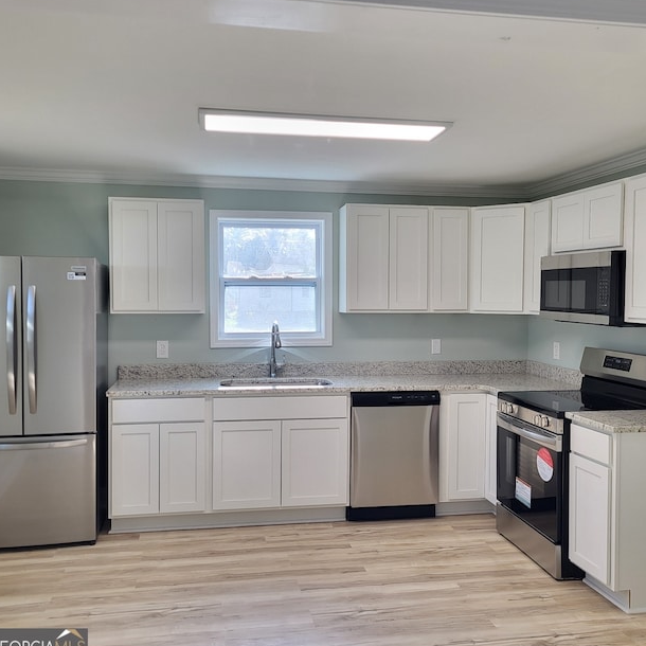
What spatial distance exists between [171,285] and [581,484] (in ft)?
9.26

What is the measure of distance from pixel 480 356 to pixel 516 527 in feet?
4.98

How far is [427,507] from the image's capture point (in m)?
4.12

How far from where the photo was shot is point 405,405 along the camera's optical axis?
3991 millimetres

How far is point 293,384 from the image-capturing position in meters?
4.27

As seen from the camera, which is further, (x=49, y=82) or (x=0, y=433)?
(x=0, y=433)

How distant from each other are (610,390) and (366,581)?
5.97ft

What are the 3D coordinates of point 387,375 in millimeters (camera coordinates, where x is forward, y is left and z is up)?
(4607, -501, -410)

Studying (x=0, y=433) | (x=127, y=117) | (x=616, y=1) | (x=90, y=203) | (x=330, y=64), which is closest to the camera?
(x=616, y=1)

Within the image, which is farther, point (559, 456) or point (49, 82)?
point (559, 456)

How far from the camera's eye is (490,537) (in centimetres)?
378

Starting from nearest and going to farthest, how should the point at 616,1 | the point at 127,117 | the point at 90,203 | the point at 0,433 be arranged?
the point at 616,1, the point at 127,117, the point at 0,433, the point at 90,203

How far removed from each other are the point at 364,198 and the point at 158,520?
2.76m

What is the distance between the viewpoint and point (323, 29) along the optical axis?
1567 millimetres

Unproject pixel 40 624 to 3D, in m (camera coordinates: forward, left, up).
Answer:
(2.74, 1.31, -1.40)

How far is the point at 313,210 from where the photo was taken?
4497 millimetres

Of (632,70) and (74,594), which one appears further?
(74,594)

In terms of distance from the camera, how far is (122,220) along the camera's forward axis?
13.1 feet

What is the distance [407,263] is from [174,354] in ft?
6.05

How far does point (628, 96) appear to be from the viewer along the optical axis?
2505 millimetres

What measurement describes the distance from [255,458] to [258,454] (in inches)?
1.2

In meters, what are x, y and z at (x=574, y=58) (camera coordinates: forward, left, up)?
(2.10, -0.90, 0.94)

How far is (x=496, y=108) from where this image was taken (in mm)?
2664
